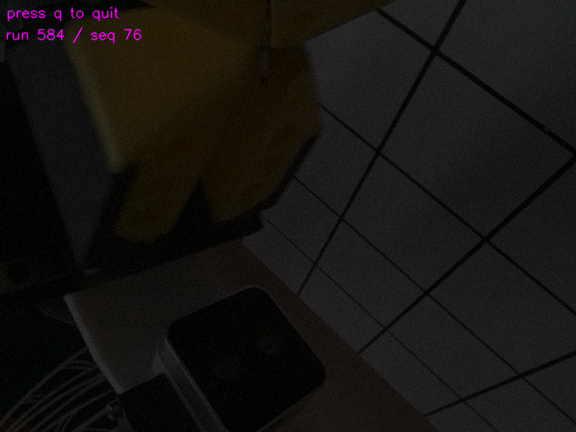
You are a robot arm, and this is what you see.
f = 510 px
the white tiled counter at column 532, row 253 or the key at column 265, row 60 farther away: The white tiled counter
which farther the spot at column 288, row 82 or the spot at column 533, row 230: The spot at column 533, row 230
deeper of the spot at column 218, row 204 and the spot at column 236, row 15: The spot at column 218, row 204
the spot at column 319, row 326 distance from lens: 63.7 cm
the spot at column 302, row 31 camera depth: 8.3 cm
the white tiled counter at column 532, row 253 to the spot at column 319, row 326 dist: 34.2 cm
